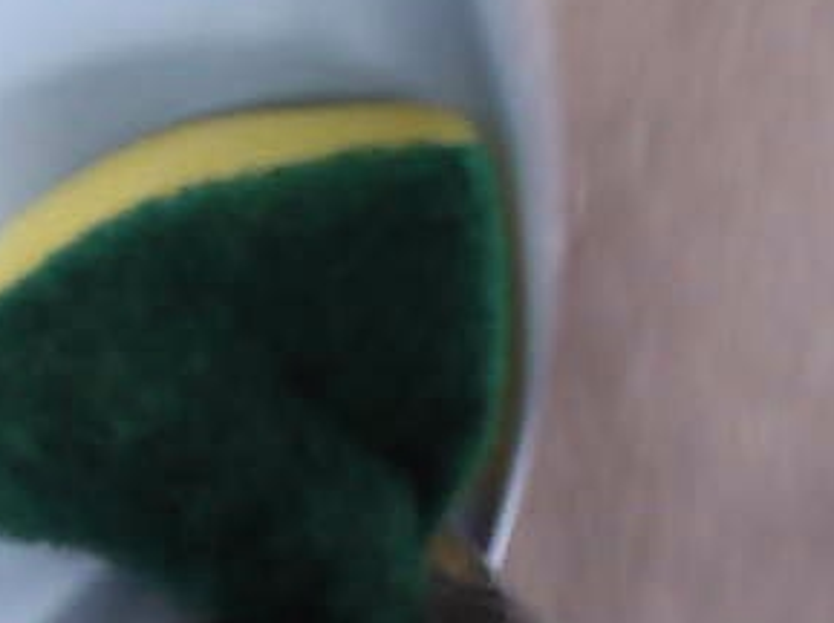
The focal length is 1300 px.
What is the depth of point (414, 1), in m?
0.184
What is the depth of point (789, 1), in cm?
33.3
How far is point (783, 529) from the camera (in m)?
0.305
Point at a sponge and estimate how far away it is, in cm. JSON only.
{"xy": [217, 364], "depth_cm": 12.1}
